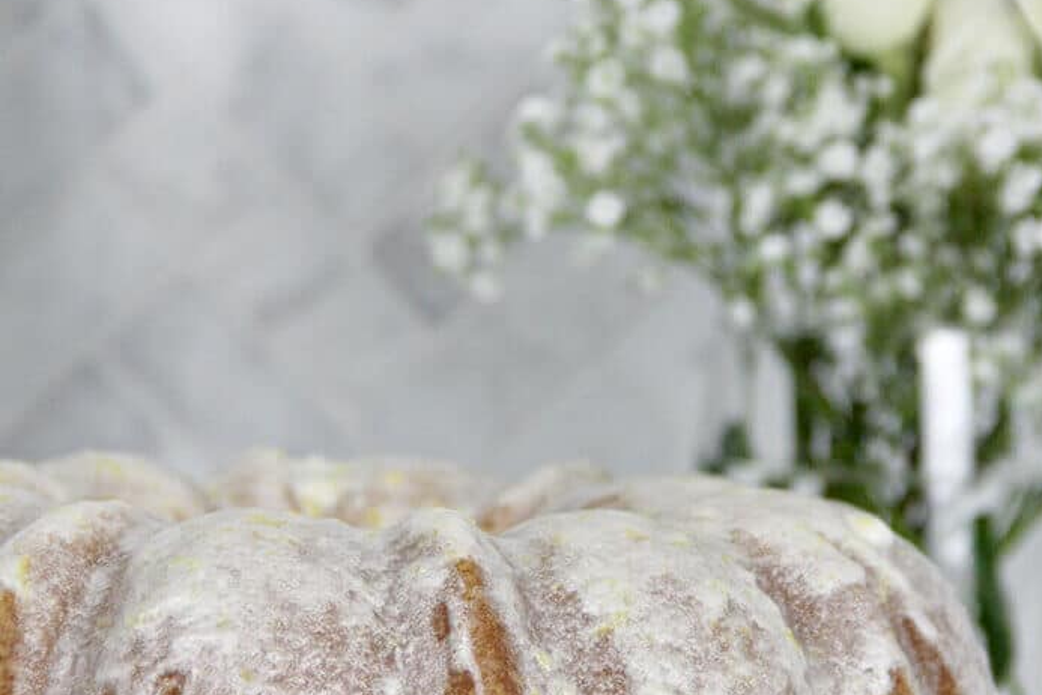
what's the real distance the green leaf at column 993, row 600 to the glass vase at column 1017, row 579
1.6 centimetres.
